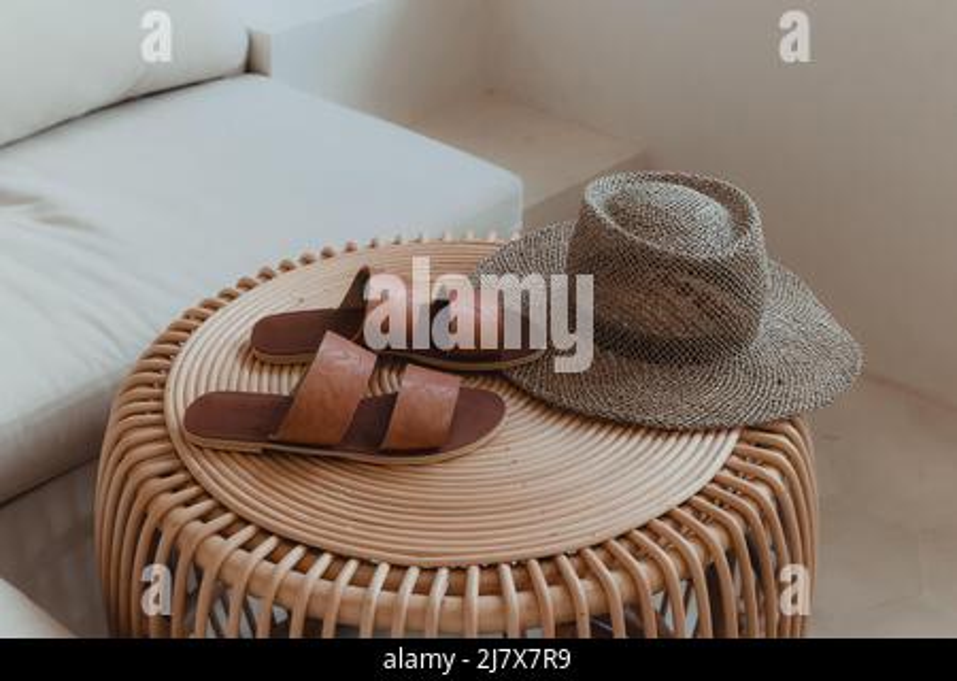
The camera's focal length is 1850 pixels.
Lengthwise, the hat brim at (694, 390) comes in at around 0.3m.
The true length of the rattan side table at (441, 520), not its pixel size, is 0.5m.
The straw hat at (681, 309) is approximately 0.3m in width.
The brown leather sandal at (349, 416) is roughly 0.1m across.
